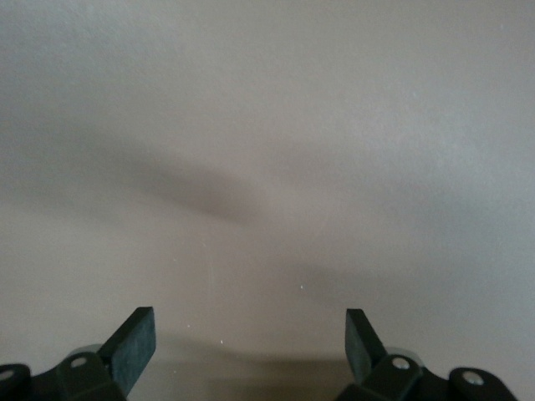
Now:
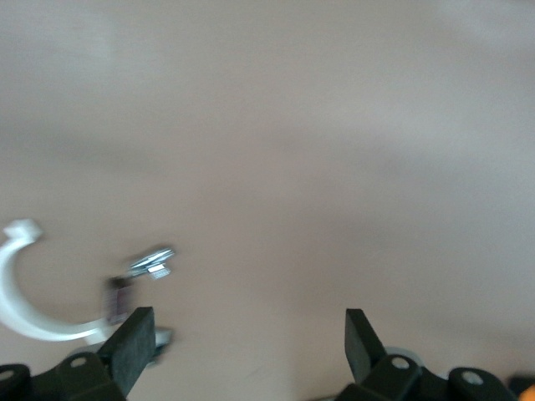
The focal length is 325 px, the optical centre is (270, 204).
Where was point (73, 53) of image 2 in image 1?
out of view
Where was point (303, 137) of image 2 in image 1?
[178, 63]
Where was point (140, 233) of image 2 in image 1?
out of view
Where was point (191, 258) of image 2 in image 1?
out of view
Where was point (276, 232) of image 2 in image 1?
[132, 229]
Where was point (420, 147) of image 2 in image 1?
[392, 112]
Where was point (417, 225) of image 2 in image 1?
[377, 249]
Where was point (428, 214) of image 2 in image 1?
[397, 233]
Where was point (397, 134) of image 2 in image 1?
[353, 83]
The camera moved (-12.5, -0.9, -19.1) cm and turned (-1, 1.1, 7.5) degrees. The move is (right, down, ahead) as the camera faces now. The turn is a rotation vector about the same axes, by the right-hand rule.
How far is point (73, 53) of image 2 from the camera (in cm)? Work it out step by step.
Same point in image 1: out of view, so can't triangulate
Depth ≈ 36.1 cm
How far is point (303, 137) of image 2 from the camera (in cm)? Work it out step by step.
Same point in image 1: (178, 63)
Lens distortion: small
Corrected for the turn = (178, 63) rotated by (1, -1.1, -7.5) degrees = (152, 69)
Shift in x = 152 - 303 = -151 px
Pixels from centre = 152 - 270 = -118 px
Depth = (focal length · move right - pixels from centre · move ahead) / shift = (325 · (-12.5) - (-118) · (-19.1)) / (-151) = (-4062.5 - 2253.8) / (-151) = -6316.3 / (-151) = 41.8 cm
